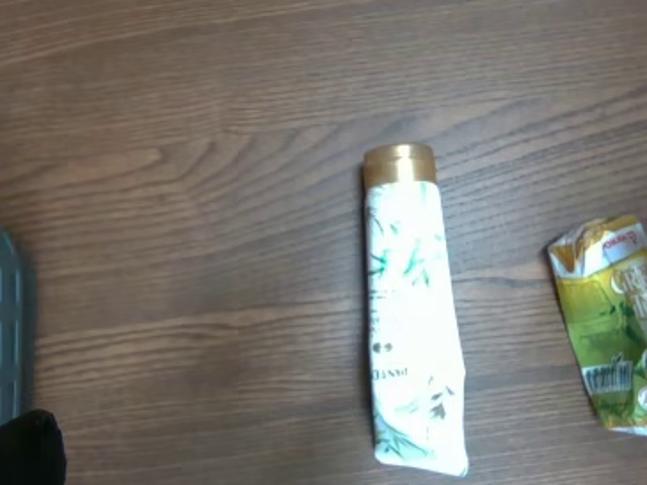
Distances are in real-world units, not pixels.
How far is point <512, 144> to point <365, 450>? Just about 0.238 m.
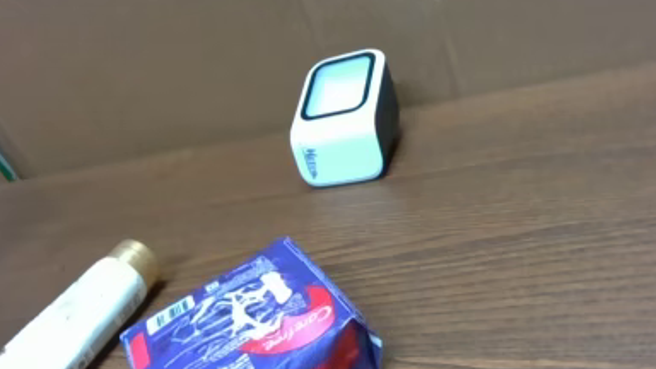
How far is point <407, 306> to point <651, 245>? Just about 0.159 m.
